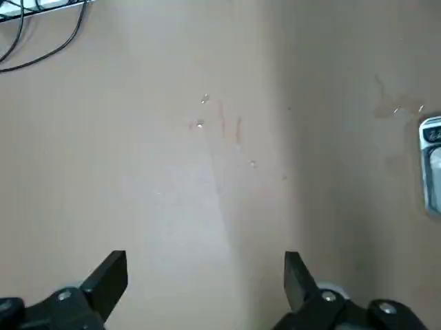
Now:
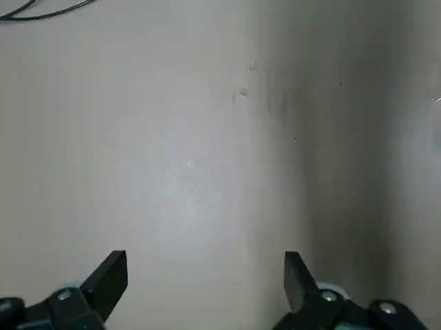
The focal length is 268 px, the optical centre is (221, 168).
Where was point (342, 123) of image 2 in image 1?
[295, 146]
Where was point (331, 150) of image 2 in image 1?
[287, 172]
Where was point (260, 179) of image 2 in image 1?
[222, 201]
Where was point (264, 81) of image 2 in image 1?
[218, 111]
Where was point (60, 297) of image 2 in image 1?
on the gripper
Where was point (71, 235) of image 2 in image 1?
[53, 259]
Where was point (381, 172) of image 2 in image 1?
[338, 191]
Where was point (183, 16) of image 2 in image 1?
[142, 57]
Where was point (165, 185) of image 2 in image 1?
[135, 210]
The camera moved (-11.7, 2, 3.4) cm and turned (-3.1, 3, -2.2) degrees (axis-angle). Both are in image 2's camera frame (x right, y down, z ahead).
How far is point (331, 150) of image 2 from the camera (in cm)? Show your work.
Same point in image 1: (287, 172)
Lens distortion: small
With the camera's turn undone = (287, 172) rotated by (3.1, -3, 2.2) degrees = (272, 160)
Shift in x = 272 - 331 = -59 px
Pixels from centre = 272 - 221 = 51 px
Depth = (focal length · move right - pixels from centre · move ahead) / shift = (268 · (-11.7) - 51 · 3.4) / (-59) = (-3135.6 - 173.4) / (-59) = -3309 / (-59) = 56.1 cm
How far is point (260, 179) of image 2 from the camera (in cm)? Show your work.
Same point in image 1: (222, 201)
Lens distortion: small
With the camera's turn undone = (222, 201) rotated by (3.1, -3, 2.2) degrees = (207, 186)
Shift in x = 207 - 260 = -53 px
Pixels from centre = 207 - 221 = -14 px
Depth = (focal length · move right - pixels from centre · move ahead) / shift = (268 · (-11.7) - (-14) · 3.4) / (-53) = (-3135.6 - (-47.6)) / (-53) = -3088 / (-53) = 58.3 cm
